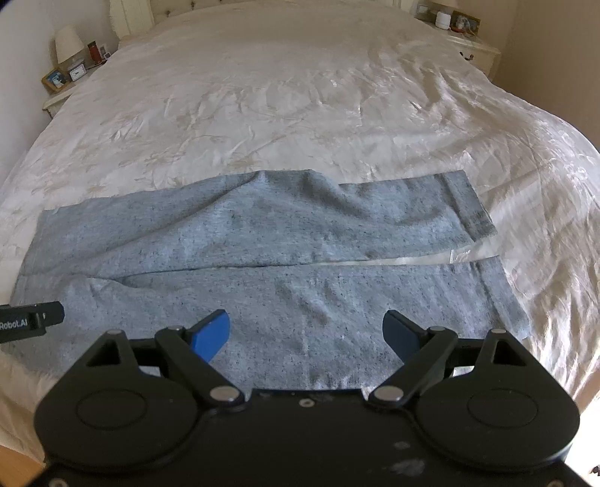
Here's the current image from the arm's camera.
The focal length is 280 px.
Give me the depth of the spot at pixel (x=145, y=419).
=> 4 cm
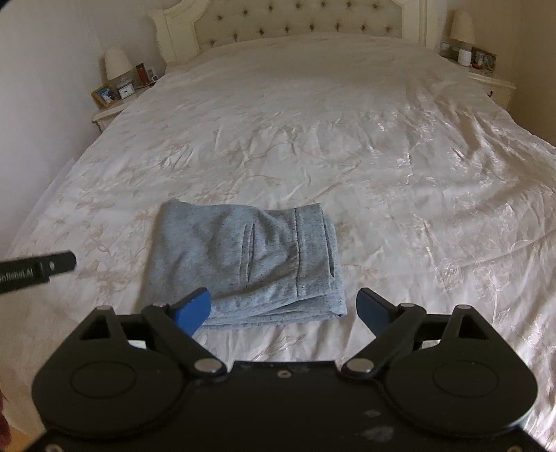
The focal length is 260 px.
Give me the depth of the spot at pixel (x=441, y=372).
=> 5 cm
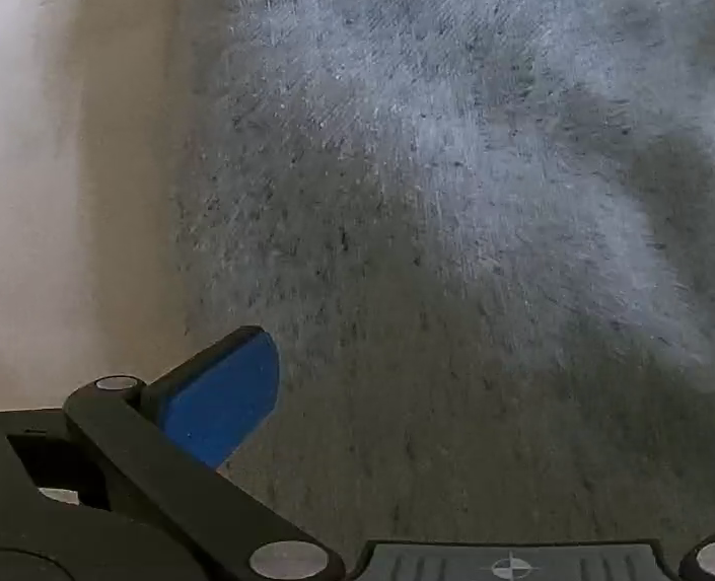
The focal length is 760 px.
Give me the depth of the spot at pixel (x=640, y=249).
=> 19 cm
